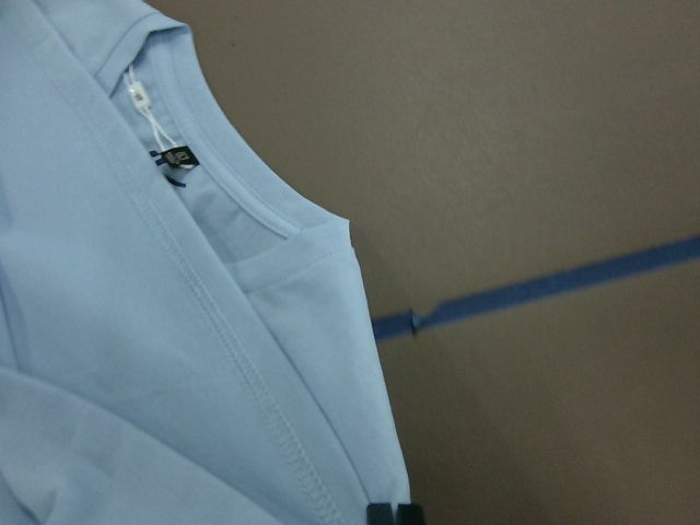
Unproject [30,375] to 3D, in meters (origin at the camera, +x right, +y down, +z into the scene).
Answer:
(-0.146, 0.052, 0.229)

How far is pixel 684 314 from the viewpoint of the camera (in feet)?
0.671

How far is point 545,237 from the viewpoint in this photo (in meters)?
0.223

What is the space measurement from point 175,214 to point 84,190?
0.178ft

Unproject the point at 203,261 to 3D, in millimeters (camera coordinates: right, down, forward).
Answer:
(-68, 0, 234)

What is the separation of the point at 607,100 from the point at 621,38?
40 millimetres

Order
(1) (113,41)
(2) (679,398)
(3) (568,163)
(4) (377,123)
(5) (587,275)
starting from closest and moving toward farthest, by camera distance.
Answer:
1. (2) (679,398)
2. (5) (587,275)
3. (3) (568,163)
4. (4) (377,123)
5. (1) (113,41)

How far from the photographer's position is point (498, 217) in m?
0.229

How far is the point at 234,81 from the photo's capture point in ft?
0.905

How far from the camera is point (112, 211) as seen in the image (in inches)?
9.91

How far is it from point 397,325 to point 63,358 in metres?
0.151

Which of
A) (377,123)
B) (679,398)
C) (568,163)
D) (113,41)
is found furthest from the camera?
(113,41)

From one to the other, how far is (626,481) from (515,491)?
0.040 meters

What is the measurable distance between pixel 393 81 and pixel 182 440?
19.9cm

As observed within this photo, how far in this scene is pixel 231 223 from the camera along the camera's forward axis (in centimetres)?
24.3

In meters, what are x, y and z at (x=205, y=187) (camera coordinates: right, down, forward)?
(-0.073, -0.036, 0.251)

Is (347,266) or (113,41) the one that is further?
(113,41)

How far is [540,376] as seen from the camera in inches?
7.96

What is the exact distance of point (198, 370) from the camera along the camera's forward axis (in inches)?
8.53

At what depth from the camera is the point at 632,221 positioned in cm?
22.1

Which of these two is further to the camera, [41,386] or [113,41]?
[113,41]

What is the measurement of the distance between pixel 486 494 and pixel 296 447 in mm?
73

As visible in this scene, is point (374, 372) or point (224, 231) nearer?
point (374, 372)
